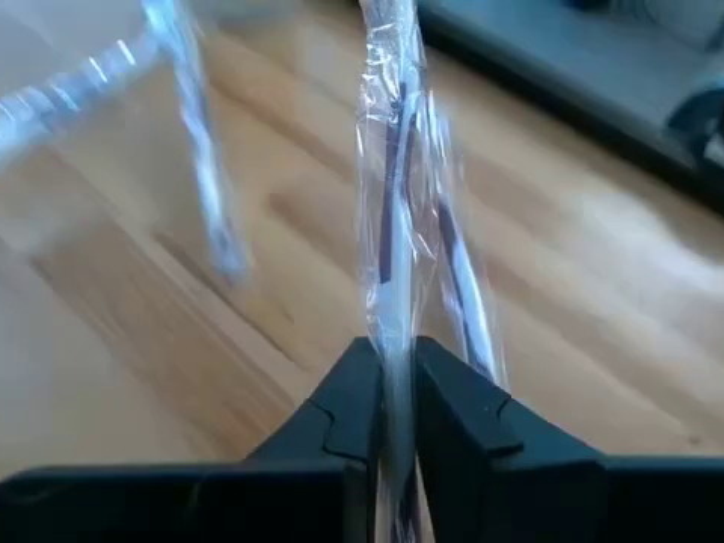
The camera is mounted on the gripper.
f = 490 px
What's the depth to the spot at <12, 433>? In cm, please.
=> 15.6 centimeters
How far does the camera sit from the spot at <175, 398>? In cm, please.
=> 17.2 centimeters
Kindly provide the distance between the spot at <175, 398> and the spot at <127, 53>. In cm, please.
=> 20.6 centimeters
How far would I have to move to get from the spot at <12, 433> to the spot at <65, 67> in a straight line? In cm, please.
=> 20.3 centimeters
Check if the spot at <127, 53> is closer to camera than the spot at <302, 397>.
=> Nope
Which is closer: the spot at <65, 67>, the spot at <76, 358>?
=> The spot at <76, 358>
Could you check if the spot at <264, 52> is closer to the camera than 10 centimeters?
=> Nope
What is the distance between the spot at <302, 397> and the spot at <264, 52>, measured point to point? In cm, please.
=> 22.3 centimeters
